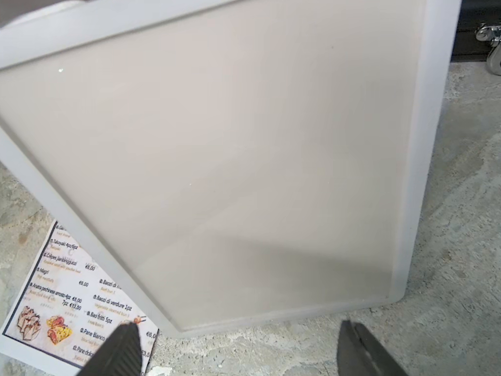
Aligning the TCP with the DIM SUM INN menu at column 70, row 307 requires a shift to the left.
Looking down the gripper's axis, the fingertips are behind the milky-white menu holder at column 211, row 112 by five centimetres.
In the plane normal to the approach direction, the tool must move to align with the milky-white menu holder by one centimetre left and five centimetres up.
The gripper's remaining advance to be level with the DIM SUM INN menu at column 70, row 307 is thirteen centimetres.
